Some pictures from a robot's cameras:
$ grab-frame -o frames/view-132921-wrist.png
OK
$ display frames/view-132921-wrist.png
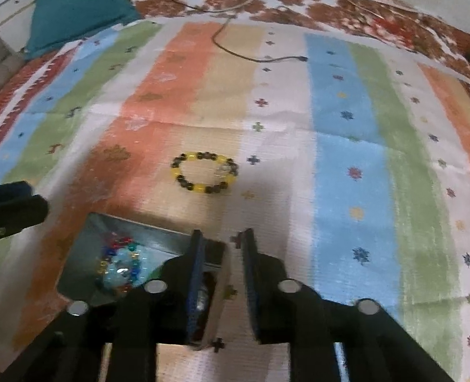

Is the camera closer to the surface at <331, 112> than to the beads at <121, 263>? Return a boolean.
false
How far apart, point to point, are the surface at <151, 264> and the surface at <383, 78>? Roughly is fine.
Approximately 22 inches.
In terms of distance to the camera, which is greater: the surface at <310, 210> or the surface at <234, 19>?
The surface at <234, 19> is more distant.
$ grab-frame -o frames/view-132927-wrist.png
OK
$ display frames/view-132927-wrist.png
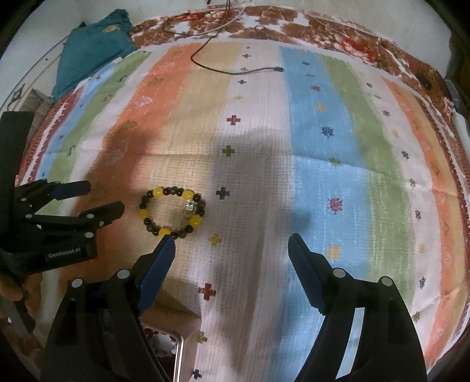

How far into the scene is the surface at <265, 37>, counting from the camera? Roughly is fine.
Depth: 15 inches.
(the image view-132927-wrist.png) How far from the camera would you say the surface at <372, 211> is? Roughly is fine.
The surface at <372, 211> sits about 7 inches away.
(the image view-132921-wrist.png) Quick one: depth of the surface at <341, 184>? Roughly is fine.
Roughly 12 inches.
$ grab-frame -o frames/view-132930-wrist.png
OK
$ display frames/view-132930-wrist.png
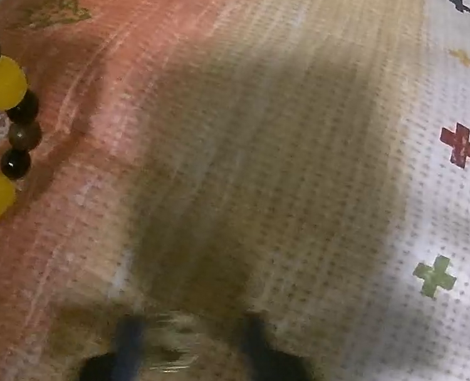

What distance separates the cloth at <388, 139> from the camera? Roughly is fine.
That's 5 inches.
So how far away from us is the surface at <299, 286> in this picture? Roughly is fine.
Somewhere near 5 inches.
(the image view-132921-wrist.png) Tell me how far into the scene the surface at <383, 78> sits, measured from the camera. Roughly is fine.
Somewhere near 18 inches.
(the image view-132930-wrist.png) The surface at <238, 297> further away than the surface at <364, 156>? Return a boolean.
false
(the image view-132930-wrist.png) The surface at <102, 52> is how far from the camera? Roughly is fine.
Roughly 6 inches from the viewpoint.
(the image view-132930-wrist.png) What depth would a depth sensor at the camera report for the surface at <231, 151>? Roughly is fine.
Estimated at 5 inches.
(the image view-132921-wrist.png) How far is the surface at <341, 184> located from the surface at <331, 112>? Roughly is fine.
Around 6 inches, point to point.
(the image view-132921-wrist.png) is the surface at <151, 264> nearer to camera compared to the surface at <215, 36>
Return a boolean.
true
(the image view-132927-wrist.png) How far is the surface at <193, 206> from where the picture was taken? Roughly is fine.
Roughly 8 inches from the viewpoint.
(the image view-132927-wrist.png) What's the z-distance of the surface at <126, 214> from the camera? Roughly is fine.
It's roughly 8 inches from the lens.
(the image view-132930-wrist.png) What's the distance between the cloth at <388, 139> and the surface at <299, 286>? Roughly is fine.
They're about 3 inches apart.
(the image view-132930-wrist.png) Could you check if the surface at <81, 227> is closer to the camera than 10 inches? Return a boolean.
true
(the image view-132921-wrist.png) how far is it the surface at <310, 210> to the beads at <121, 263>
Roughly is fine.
roughly 9 inches
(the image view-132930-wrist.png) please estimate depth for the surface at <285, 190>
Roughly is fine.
Close to 5 inches.
